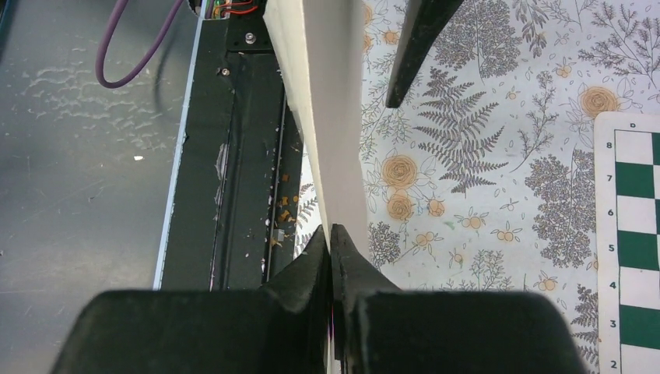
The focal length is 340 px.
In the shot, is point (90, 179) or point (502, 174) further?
point (90, 179)

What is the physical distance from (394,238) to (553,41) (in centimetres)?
30.3

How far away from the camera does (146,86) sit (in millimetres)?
443

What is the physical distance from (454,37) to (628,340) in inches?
14.62

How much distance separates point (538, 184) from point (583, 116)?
9.5cm

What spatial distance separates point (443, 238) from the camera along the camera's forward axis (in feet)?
1.193

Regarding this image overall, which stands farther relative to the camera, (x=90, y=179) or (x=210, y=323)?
(x=90, y=179)

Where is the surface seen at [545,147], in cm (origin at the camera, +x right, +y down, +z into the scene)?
(23.6, -4.8, 37.2)

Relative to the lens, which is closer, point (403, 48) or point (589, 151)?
point (403, 48)

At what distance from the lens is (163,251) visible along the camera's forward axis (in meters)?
0.391

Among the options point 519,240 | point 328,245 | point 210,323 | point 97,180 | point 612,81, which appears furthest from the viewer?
point 97,180

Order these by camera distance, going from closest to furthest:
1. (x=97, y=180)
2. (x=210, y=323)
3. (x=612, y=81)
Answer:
(x=210, y=323) → (x=612, y=81) → (x=97, y=180)

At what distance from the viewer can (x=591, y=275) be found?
1.114 ft

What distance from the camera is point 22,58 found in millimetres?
477

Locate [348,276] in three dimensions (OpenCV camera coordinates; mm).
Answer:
(4, 22, 88)

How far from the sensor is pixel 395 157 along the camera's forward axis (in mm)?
389

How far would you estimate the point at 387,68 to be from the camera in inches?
16.27

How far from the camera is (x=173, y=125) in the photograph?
1.396 ft

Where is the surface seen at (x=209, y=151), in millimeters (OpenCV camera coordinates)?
(-151, -48, 411)

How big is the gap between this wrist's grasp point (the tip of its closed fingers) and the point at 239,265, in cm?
26.2

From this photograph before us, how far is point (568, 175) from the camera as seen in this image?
36.3 cm

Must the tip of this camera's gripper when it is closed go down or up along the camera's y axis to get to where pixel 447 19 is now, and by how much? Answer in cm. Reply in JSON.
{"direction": "up", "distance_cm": 8.2}

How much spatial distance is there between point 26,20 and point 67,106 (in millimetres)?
168

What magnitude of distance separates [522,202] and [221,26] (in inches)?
17.08

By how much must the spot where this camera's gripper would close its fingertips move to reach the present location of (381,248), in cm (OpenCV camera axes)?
(5.4, 4.5, 21.9)

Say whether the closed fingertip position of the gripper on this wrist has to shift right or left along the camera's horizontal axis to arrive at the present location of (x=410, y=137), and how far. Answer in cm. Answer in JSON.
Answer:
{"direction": "right", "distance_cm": 9.1}

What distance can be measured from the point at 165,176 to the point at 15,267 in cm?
21.5
